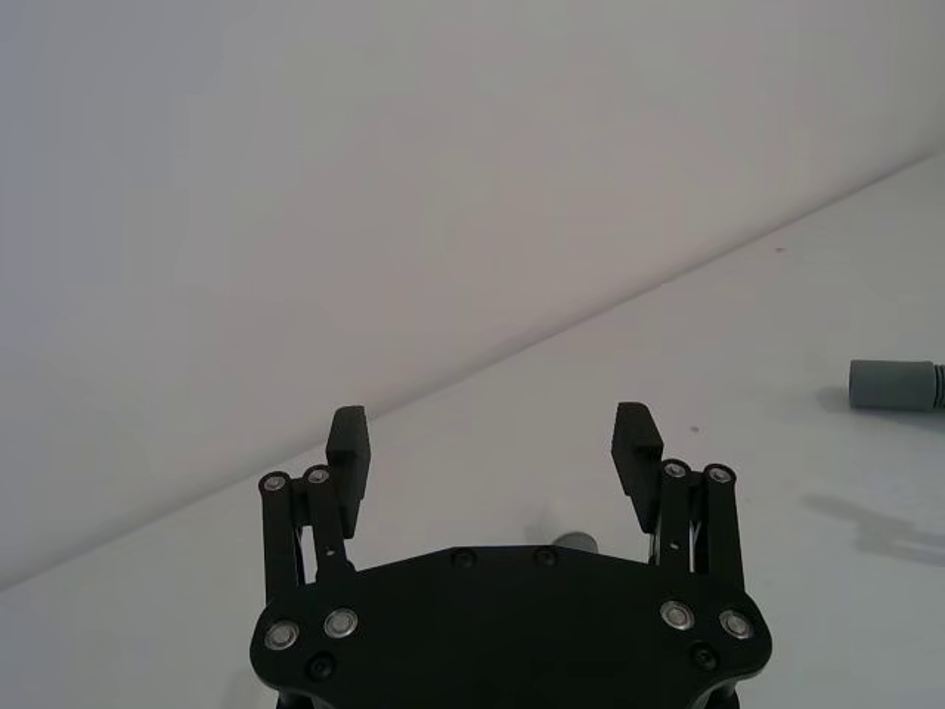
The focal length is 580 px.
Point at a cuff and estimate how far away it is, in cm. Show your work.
Location: (894, 384)
Edges: (896, 412), (897, 361)
Apparent size = √((897 − 896)² + (412 − 361)²) = 51 px
Actual size ≈ 3.2 cm
Distance from the camera = focal length × actual size ÷ apparent size = 580 × 3.2 ÷ 51 = 36.4 cm
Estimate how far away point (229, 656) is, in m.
0.331
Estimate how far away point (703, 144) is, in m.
0.531
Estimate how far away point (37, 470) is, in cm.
41.4
